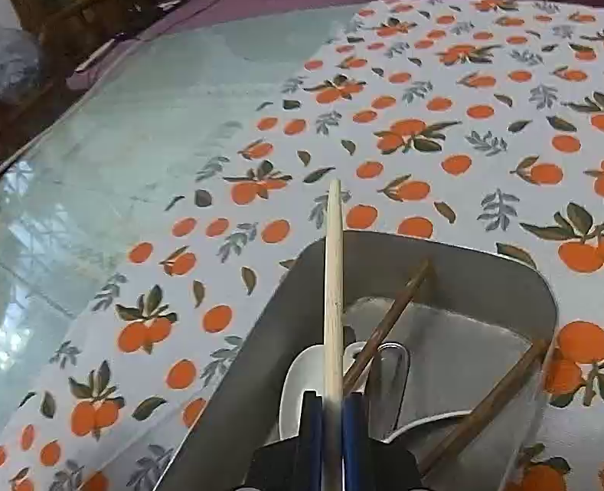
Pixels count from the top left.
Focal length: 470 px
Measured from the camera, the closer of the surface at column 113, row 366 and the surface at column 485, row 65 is the surface at column 113, row 366.
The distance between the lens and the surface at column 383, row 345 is 233 mm.
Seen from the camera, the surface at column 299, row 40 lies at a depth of 566 mm.
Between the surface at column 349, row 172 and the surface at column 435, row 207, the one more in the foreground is the surface at column 435, row 207.
